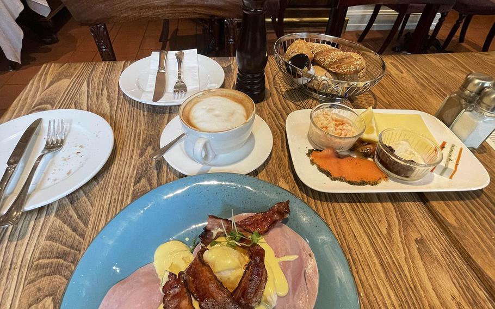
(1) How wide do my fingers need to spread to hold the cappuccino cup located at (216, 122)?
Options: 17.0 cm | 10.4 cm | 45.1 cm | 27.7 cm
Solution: 10.4 cm
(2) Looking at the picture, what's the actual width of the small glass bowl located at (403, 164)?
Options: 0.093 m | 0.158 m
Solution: 0.093 m
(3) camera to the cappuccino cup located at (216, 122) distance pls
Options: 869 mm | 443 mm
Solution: 443 mm
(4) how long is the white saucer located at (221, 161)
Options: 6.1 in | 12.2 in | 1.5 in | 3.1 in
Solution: 6.1 in
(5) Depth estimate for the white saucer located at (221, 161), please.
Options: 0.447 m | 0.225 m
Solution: 0.447 m
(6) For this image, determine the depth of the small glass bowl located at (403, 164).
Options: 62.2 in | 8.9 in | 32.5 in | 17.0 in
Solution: 17.0 in
